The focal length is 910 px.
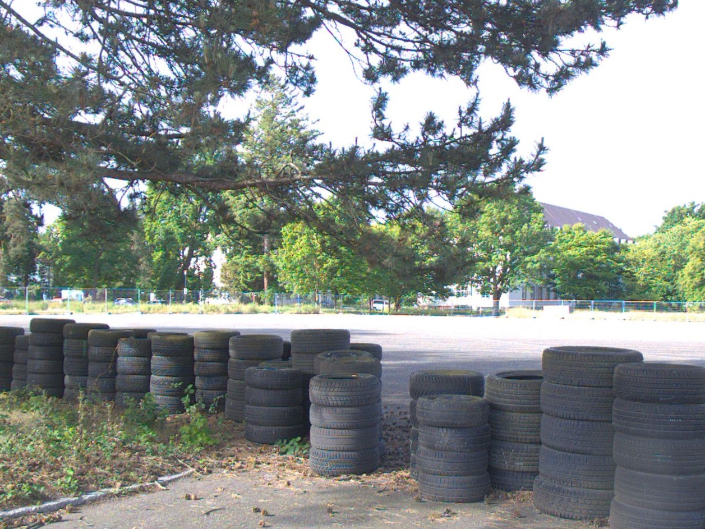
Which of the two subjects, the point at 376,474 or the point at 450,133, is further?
the point at 450,133

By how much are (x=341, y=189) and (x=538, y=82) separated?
2.36m

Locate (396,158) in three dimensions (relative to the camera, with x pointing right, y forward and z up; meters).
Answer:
(0.52, 10.67, 1.19)

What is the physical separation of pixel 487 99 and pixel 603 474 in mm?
5567

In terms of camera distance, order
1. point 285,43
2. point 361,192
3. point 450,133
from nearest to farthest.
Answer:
1. point 285,43
2. point 450,133
3. point 361,192

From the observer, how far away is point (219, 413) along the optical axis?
1131 centimetres

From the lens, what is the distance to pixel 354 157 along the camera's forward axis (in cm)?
1100

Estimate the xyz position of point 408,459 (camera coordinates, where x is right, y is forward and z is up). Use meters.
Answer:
(0.52, 8.44, -1.74)

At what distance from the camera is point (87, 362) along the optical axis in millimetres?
12845

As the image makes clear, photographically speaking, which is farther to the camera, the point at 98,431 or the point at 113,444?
the point at 98,431

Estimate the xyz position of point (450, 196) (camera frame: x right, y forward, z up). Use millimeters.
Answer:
(1037, 9504, 687)

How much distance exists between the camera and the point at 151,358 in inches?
475

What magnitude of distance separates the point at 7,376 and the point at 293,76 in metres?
6.38

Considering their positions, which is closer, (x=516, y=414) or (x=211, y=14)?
(x=211, y=14)

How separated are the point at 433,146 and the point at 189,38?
7.49 m

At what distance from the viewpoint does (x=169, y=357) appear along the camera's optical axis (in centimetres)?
1164

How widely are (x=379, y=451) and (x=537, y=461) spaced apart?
5.27 feet

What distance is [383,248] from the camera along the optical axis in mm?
10286

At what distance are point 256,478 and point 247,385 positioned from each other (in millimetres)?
3019

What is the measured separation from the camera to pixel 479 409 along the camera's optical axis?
6849mm

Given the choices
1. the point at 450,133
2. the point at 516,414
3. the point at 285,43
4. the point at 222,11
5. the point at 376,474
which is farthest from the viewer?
the point at 450,133

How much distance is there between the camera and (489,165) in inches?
431

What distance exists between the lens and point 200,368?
1144cm
